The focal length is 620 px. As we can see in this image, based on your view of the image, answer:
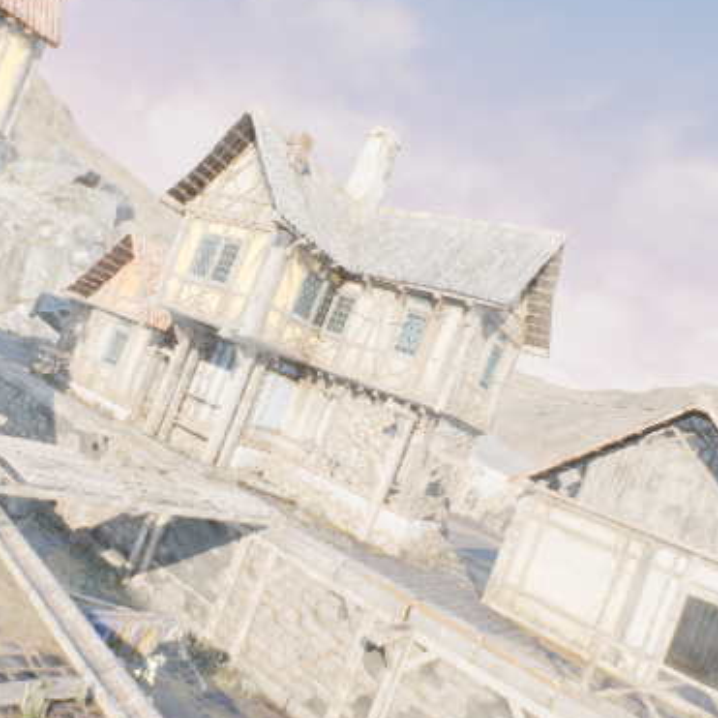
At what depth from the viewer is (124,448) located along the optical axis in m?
17.1

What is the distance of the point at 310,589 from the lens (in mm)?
13424

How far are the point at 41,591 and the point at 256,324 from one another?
10623mm

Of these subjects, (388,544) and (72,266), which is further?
(72,266)

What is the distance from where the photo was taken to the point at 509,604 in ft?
48.8

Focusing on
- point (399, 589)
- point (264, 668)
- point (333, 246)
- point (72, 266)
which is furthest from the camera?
point (72, 266)

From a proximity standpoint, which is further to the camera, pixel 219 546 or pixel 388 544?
pixel 388 544

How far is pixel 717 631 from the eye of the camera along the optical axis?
17.7 meters

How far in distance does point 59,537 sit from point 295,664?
8.31 m

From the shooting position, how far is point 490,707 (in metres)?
11.2

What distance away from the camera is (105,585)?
15.0m

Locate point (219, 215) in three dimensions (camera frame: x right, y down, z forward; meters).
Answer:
(-4.12, -4.15, 17.76)

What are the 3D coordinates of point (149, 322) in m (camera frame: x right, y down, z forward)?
(-6.88, -1.19, 19.63)

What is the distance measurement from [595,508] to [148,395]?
14307 mm

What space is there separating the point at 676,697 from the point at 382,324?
431 inches

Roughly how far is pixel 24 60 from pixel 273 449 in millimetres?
13609

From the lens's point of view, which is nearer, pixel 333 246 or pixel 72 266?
pixel 333 246

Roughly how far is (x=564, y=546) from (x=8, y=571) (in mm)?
11968

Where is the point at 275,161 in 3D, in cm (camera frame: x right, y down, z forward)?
(-235, -538, 1689)

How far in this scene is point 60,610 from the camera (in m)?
6.28

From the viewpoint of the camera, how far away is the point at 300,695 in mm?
12880

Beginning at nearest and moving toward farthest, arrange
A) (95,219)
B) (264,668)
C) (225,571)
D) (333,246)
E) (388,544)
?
(264,668), (225,571), (388,544), (333,246), (95,219)

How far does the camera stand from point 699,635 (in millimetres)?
17864
